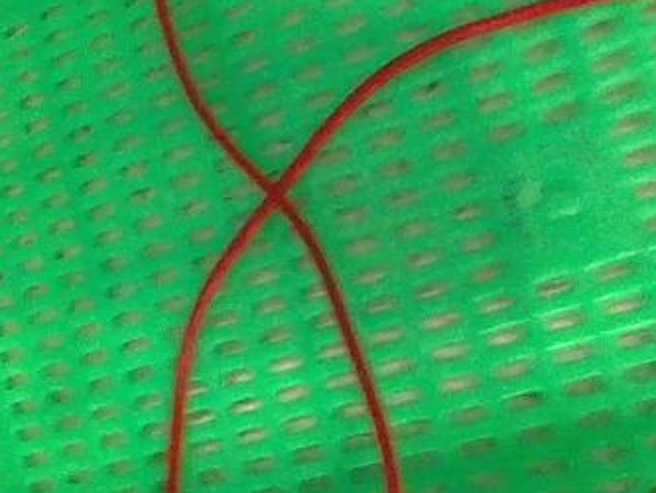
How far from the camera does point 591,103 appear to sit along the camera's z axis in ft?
0.499

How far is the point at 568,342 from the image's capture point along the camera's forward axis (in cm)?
15.2

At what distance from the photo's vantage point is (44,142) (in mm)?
186

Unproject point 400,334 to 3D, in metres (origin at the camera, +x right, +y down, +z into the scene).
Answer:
(0.015, 0.018, 0.161)

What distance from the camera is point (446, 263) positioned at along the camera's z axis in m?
0.159

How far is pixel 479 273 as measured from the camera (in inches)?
6.17

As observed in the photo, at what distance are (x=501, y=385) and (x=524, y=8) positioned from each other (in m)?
0.075

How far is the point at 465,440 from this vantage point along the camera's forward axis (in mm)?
156

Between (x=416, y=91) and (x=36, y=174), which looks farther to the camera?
(x=36, y=174)

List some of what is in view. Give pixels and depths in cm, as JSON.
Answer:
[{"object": "green basket", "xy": [611, 363], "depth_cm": 14.9}]

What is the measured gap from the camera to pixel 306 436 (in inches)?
6.51

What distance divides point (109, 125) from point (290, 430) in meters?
0.083

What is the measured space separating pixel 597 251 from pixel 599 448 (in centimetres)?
3.8

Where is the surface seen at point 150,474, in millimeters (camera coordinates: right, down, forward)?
(-41, 52, 175)

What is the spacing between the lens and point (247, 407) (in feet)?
0.562

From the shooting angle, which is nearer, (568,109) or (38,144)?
(568,109)

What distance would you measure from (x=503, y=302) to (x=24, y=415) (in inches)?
4.62
